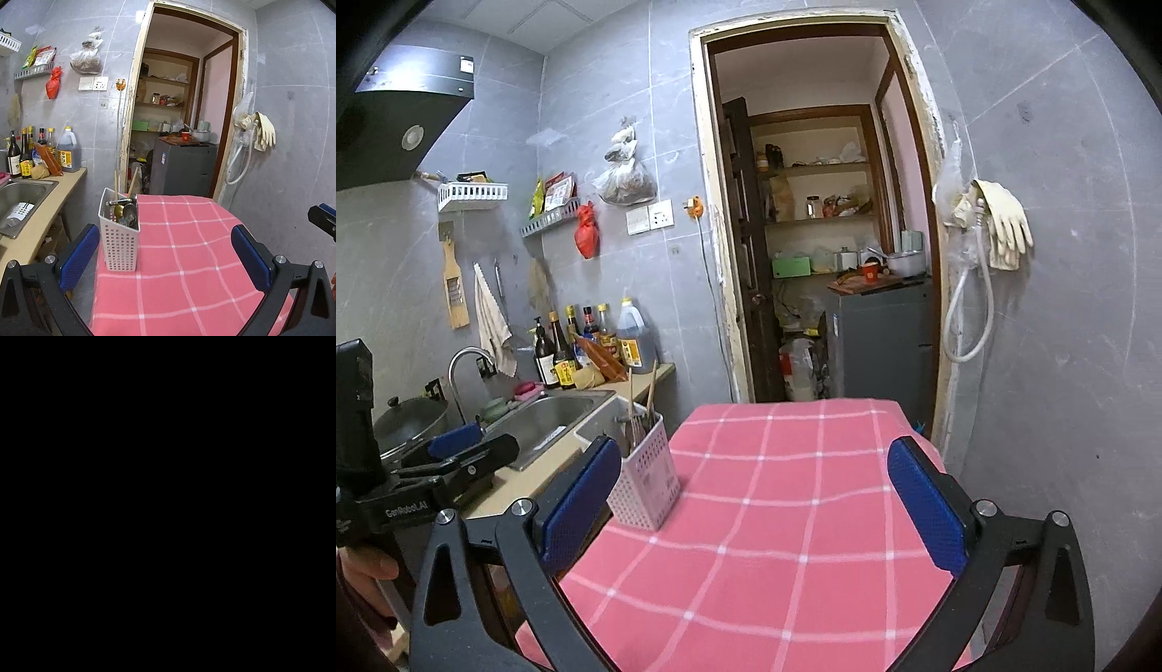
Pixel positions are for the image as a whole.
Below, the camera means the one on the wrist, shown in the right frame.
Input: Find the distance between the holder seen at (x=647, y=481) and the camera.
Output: 38.0 cm
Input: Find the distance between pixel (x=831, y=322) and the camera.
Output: 151.3 cm
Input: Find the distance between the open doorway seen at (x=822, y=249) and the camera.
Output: 214.9 cm
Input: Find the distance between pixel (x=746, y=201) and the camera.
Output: 162.9 cm
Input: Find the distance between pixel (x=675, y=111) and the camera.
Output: 81.2 cm
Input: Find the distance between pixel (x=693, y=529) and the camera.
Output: 38.5 cm
